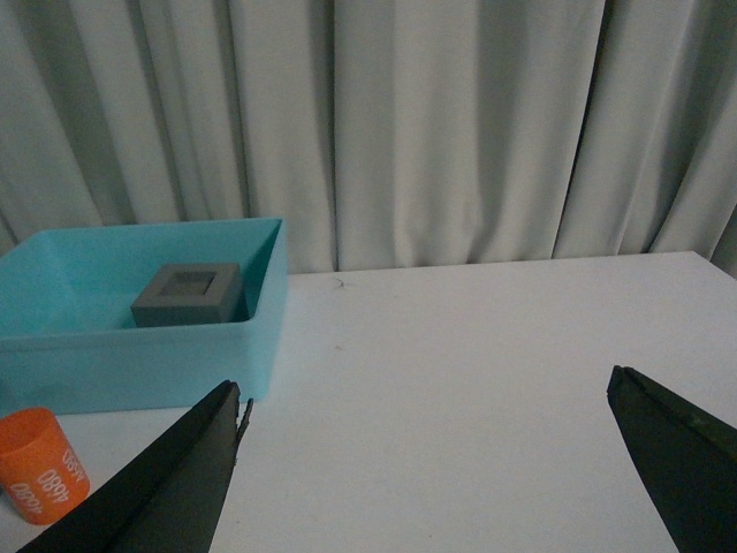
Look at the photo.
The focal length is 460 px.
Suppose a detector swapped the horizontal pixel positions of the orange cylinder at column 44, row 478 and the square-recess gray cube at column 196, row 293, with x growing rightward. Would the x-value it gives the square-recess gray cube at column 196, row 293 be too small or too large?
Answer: too small
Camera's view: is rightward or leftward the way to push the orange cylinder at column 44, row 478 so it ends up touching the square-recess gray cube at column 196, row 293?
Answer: rightward
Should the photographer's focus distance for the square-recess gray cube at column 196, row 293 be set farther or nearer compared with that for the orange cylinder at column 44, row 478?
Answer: farther
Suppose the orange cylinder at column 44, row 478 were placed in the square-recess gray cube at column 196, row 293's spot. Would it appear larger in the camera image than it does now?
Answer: no
